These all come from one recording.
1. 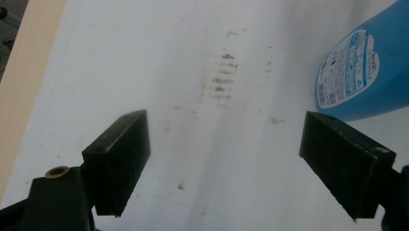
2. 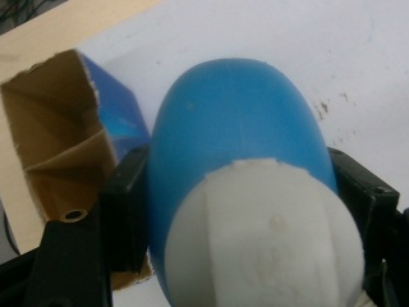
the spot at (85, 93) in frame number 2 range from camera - 0.39 m
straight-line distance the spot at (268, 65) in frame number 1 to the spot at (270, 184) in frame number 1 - 0.15 m
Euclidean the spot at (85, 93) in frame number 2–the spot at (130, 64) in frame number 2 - 0.10 m
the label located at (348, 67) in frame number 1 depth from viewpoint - 0.19 m
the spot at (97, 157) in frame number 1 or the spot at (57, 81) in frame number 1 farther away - the spot at (57, 81) in frame number 1
